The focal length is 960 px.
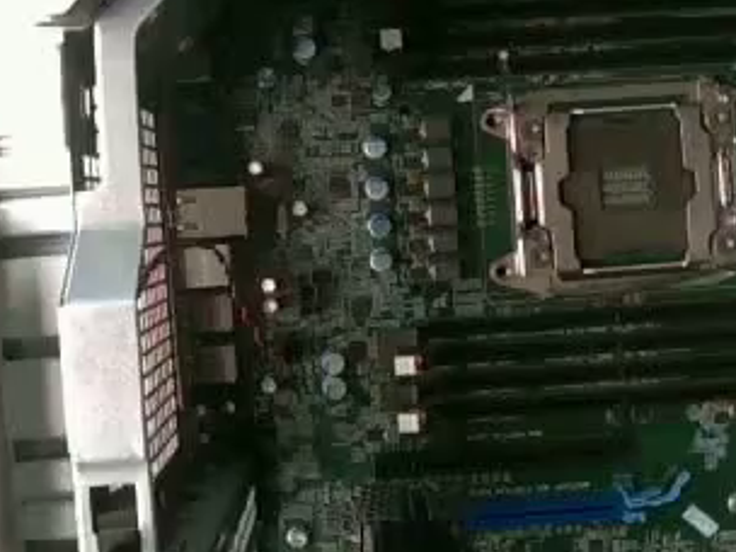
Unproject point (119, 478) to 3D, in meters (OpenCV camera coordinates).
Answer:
(-0.053, 0.043, 0.207)

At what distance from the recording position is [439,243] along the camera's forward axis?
34.9 centimetres

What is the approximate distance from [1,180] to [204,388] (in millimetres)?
117

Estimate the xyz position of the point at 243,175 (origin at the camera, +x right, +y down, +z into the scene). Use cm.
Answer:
(-4.6, -3.7, 34.9)

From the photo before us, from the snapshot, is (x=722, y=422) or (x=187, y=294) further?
(x=722, y=422)

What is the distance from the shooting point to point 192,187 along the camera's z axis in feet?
1.095

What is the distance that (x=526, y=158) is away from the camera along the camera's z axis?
349 mm

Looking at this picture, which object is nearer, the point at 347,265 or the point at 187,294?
the point at 187,294

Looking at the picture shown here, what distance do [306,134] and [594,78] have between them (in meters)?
0.109

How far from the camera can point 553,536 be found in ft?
1.192

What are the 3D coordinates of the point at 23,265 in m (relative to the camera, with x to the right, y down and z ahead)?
(-0.134, -0.005, 0.370)

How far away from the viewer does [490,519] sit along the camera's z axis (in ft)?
1.182

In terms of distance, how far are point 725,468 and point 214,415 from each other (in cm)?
19.1

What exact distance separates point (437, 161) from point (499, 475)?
11.9cm

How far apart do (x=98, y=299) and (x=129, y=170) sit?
0.105 ft

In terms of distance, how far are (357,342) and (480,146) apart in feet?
0.282

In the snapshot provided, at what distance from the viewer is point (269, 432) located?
35.9cm

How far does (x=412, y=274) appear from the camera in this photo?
355 millimetres

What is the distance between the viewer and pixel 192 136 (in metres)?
0.343

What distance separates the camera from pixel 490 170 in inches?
13.86
